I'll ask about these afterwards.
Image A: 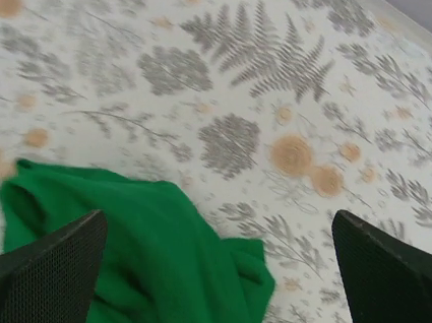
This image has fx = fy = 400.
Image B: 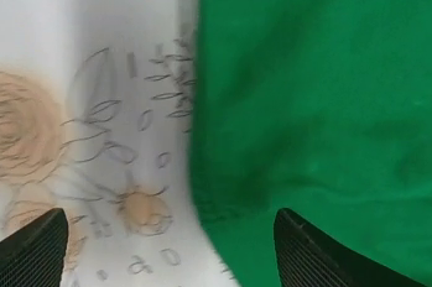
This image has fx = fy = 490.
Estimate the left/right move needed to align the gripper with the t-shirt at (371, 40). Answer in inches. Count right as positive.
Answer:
2.5
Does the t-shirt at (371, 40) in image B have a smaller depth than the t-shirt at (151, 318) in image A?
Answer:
Yes
